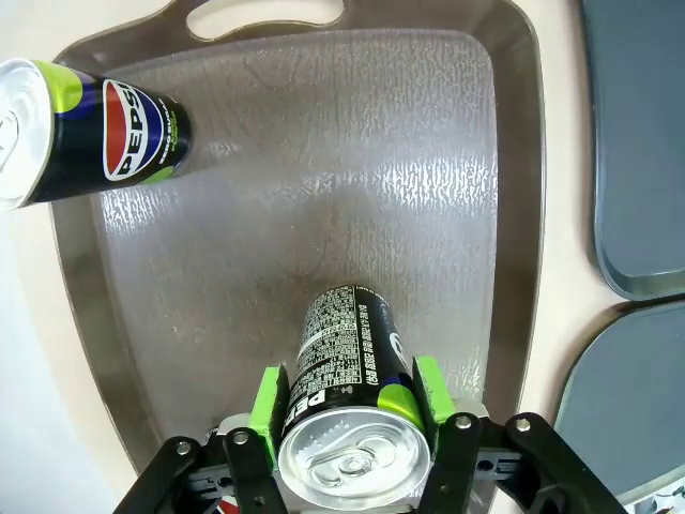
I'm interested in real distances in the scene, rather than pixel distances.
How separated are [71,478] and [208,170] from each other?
36.7 centimetres

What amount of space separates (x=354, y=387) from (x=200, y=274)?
144mm

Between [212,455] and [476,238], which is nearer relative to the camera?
[212,455]

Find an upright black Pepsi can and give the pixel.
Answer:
(348, 413)

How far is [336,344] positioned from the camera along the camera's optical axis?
0.143 metres

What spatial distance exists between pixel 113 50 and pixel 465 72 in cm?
19.9

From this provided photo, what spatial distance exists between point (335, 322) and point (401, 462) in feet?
0.220

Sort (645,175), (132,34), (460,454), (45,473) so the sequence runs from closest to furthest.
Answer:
1. (460,454)
2. (132,34)
3. (645,175)
4. (45,473)

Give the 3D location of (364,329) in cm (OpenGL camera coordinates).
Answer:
(0.6, -2.1, -15.4)

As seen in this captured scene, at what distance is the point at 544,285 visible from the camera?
0.230 metres

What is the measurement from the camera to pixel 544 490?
79mm

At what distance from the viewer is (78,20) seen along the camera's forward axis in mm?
165

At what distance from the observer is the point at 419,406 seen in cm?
11.9

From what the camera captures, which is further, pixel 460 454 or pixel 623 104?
pixel 623 104

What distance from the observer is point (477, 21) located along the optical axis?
168mm

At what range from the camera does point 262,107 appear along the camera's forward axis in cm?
19.1

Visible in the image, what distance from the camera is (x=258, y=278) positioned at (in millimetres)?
222

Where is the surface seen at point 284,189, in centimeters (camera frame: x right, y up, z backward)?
(-3.6, 4.8, -20.5)
